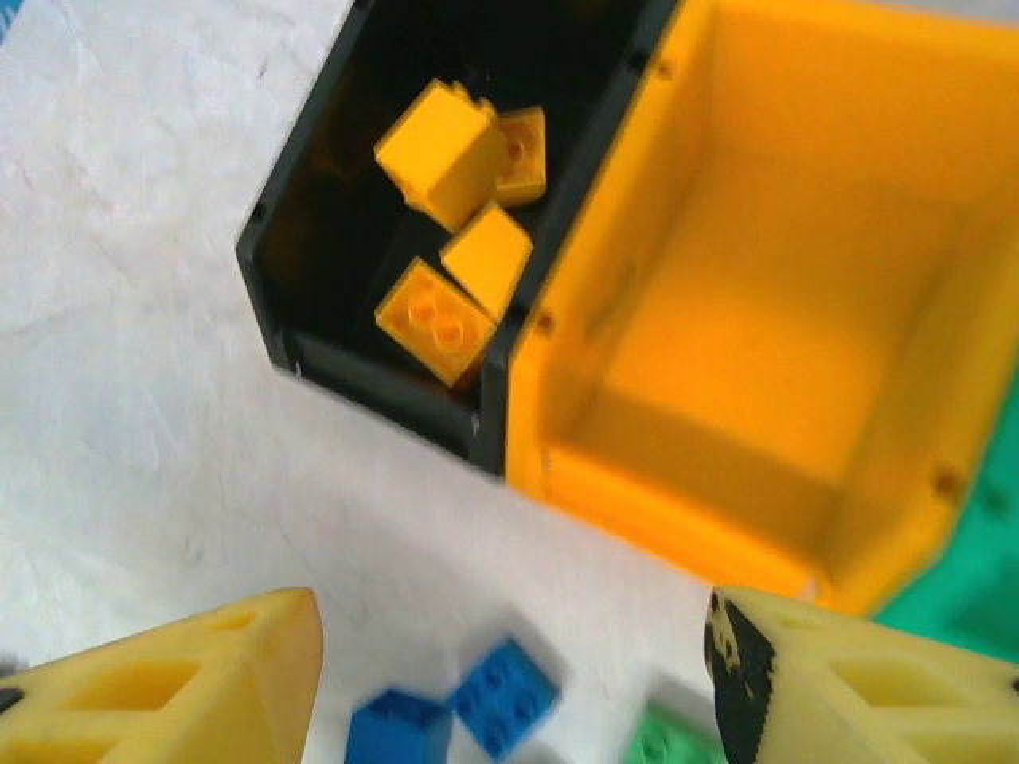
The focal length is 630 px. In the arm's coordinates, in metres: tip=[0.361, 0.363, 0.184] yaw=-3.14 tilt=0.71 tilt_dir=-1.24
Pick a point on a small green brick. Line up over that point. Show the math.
Small green brick: at (663, 739)
Where the gripper would land: (623, 554)
Offset right in the picture ≈ 0.013 m
Offset up in the picture ≈ -0.062 m
Picture right, in the arm's axes = (cos(yaw), sin(yaw)) = (cos(-3.14), sin(-3.14)) = (-1.000, -0.002)
Picture up, in the arm's axes = (-sin(yaw), cos(yaw)) = (0.002, -1.000)
Move = offset right × picture right + offset up × picture up = 0.013 × (-1.000, -0.002) + (-0.062) × (0.002, -1.000) = (-0.013, 0.062) m
New position = tip + move = (0.361, 0.363) + (-0.013, 0.062) = (0.348, 0.425) m
Distance to move = √((-0.013)² + 0.062²) = 0.063 m
Already lined up (within 0.02 m)? 0.063 ≥ 0.02, so no
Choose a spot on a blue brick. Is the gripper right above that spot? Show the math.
Blue brick: at (402, 728)
Where the gripper would land: (623, 554)
Offset right in the picture ≈ -0.083 m
Offset up in the picture ≈ -0.063 m
Picture right, in the arm's axes = (cos(yaw), sin(yaw)) = (cos(-3.14), sin(-3.14)) = (-1.000, -0.002)
Picture up, in the arm's axes = (-sin(yaw), cos(yaw)) = (0.002, -1.000)
Move = offset right × picture right + offset up × picture up = -0.083 × (-1.000, -0.002) + (-0.063) × (0.002, -1.000) = (0.083, 0.063) m
New position = tip + move = (0.361, 0.363) + (0.083, 0.063) = (0.444, 0.426) m
Distance to move = √(0.083² + 0.063²) = 0.104 m
Lined up (within 0.02 m)? 0.104 ≥ 0.02, so no
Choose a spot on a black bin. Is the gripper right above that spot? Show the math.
Black bin: at (330, 237)
Where the gripper would land: (623, 554)
Offset right in the picture ≈ -0.111 m
Offset up in the picture ≈ 0.132 m
Picture right, in the arm's axes = (cos(yaw), sin(yaw)) = (cos(-3.14), sin(-3.14)) = (-1.000, -0.002)
Picture up, in the arm's axes = (-sin(yaw), cos(yaw)) = (0.002, -1.000)
Move = offset right × picture right + offset up × picture up = -0.111 × (-1.000, -0.002) + 0.132 × (0.002, -1.000) = (0.111, -0.132) m
New position = tip + move = (0.361, 0.363) + (0.111, -0.132) = (0.472, 0.231) m
Distance to move = √(0.111² + (-0.132)²) = 0.172 m
Lined up (within 0.02 m)? 0.172 ≥ 0.02, so no
